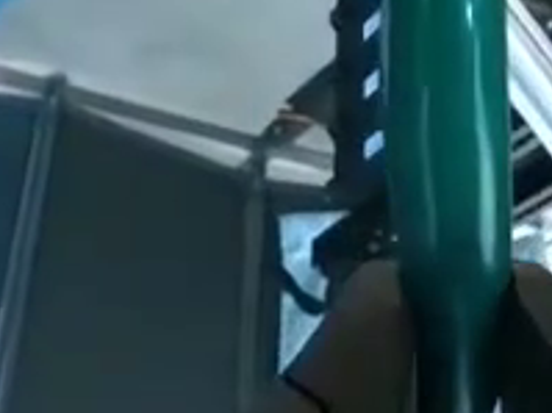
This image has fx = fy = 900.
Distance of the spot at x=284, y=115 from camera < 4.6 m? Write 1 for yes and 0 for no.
1
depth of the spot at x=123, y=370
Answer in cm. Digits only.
190.9
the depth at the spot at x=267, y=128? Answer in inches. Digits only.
83.4
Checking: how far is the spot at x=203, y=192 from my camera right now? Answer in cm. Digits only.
216.8
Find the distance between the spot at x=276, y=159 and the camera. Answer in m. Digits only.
2.233
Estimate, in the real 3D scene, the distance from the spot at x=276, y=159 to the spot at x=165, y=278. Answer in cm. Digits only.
41.5
